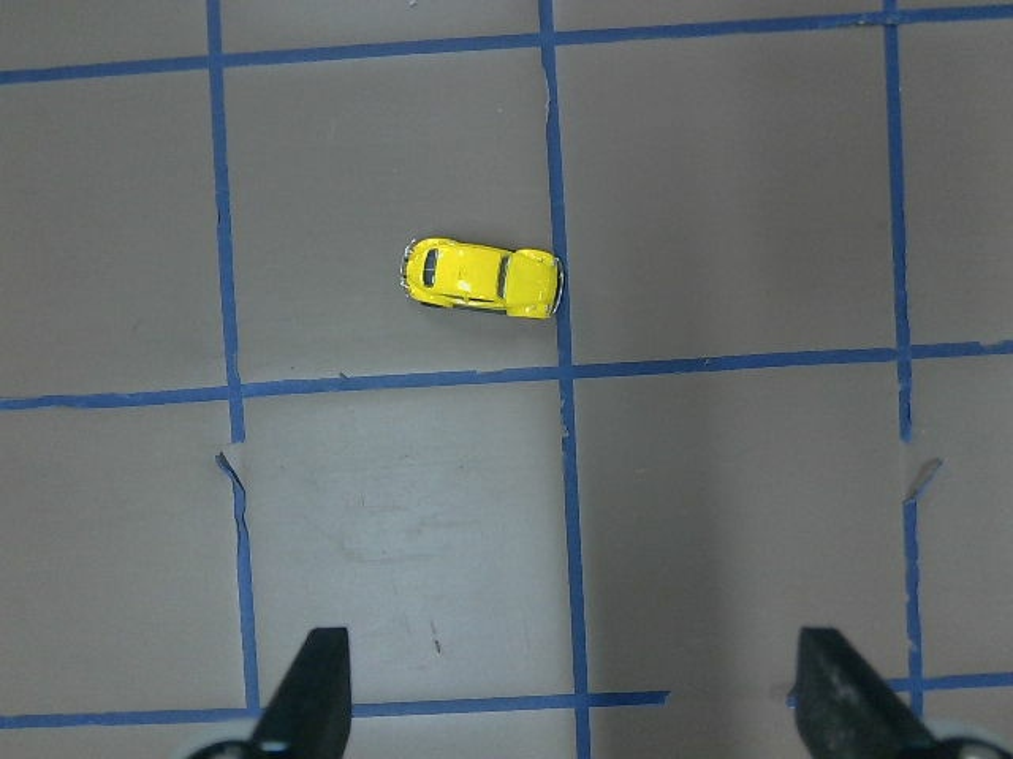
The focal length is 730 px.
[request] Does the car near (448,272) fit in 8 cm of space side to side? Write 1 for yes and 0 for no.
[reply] 1
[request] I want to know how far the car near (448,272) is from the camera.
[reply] About 49.5 cm
